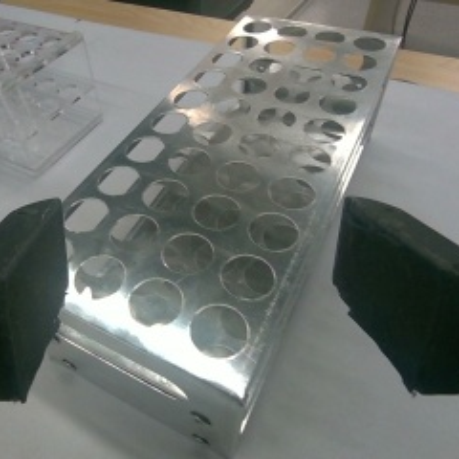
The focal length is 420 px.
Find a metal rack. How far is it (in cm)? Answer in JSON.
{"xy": [226, 220], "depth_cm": 16.4}
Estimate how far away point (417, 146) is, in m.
0.298
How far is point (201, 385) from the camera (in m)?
0.128
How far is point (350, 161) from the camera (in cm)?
19.0
